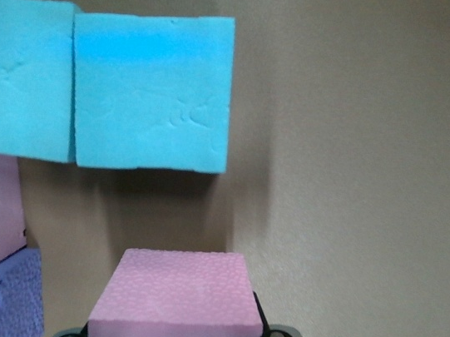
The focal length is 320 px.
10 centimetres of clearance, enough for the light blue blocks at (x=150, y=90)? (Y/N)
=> Y
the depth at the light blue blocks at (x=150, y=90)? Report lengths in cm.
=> About 12.5 centimetres
